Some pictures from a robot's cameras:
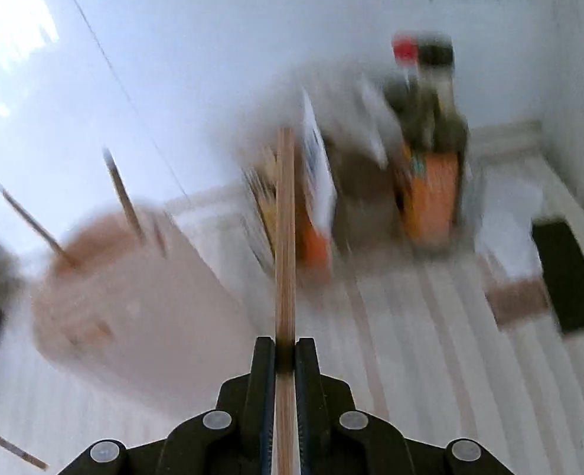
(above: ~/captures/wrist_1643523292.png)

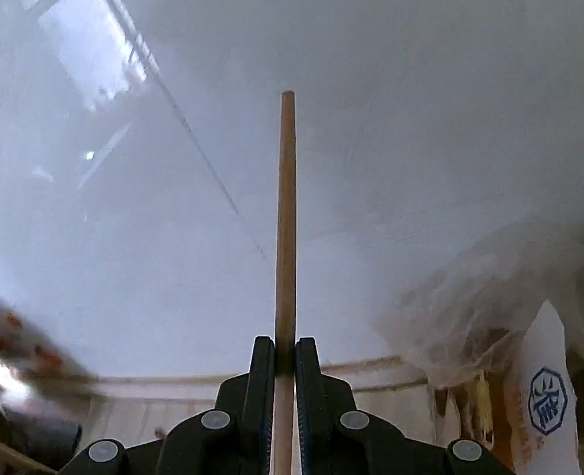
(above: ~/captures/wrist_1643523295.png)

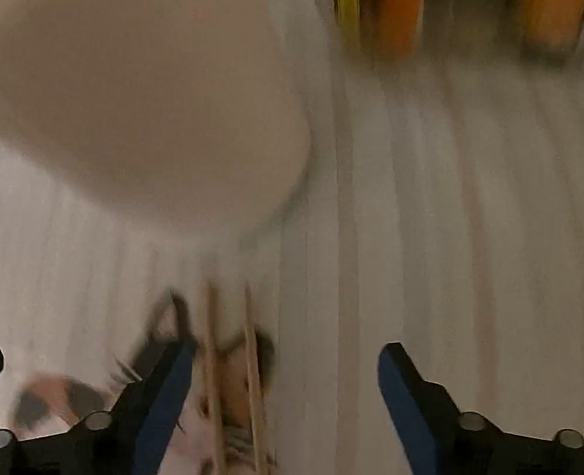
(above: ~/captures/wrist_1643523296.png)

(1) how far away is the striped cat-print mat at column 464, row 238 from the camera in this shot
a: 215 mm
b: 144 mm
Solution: a
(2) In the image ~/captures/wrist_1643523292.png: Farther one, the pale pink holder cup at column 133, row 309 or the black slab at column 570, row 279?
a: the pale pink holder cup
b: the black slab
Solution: b
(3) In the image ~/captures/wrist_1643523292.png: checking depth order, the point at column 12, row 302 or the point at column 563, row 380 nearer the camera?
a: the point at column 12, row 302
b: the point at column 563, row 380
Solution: b
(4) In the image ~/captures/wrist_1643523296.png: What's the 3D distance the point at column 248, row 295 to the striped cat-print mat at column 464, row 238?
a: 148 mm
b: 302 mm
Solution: a
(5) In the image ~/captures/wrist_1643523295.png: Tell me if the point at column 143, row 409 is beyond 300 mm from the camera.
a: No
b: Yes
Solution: b
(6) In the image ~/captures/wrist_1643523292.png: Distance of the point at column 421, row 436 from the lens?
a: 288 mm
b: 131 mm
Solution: a
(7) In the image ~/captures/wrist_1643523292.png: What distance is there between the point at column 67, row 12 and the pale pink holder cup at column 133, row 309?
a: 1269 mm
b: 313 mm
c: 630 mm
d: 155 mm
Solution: b
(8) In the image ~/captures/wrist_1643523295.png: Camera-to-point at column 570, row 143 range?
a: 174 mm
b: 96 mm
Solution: a
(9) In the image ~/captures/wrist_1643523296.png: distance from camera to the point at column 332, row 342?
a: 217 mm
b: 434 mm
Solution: a
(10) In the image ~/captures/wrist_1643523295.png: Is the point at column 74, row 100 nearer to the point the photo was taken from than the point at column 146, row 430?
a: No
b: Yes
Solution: b
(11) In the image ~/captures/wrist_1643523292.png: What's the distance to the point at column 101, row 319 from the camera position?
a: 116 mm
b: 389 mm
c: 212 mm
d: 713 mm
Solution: c
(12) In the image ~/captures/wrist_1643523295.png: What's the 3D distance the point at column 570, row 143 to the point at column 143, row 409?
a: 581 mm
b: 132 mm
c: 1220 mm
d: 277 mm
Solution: a
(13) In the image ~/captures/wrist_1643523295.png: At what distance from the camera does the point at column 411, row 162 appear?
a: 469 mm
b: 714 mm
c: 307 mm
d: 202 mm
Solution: d
